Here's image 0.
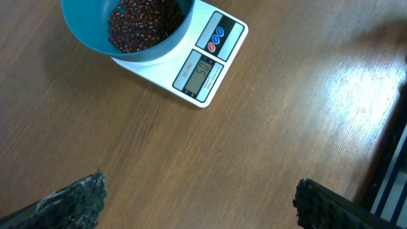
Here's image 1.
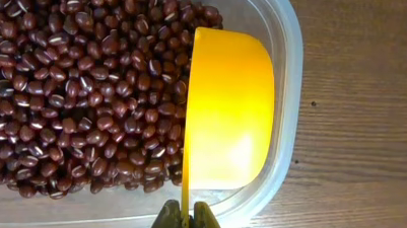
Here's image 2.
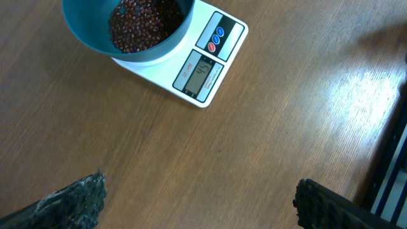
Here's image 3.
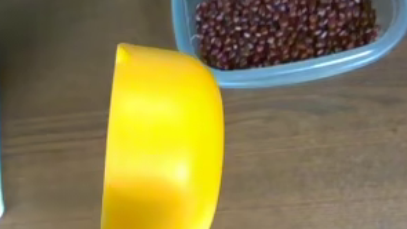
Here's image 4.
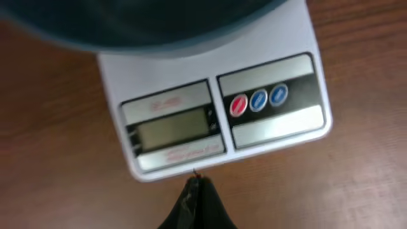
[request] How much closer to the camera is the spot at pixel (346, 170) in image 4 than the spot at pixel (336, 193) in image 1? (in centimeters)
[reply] 9.5 centimeters
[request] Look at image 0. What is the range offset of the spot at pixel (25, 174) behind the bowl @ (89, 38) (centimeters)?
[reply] 5.8 centimeters
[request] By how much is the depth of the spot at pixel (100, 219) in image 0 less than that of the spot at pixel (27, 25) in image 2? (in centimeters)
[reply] 6.1 centimeters
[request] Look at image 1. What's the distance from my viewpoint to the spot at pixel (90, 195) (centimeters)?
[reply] 20.1 centimeters
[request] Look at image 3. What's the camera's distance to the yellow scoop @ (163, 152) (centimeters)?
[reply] 9.9 centimeters
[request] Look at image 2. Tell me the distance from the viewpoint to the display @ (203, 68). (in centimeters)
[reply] 31.7 centimeters
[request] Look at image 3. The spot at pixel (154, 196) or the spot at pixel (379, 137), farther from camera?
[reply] the spot at pixel (379, 137)
